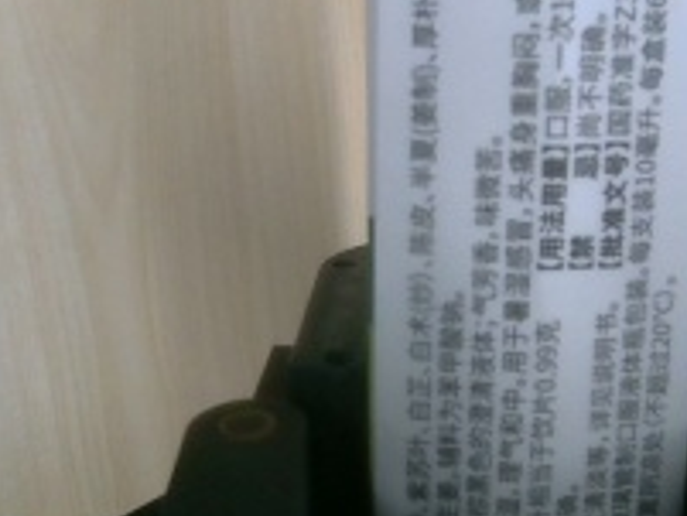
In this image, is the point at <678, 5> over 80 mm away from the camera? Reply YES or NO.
NO
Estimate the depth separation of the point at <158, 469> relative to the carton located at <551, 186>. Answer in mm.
214 mm
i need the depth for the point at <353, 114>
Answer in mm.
264 mm
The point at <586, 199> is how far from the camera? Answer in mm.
66 mm
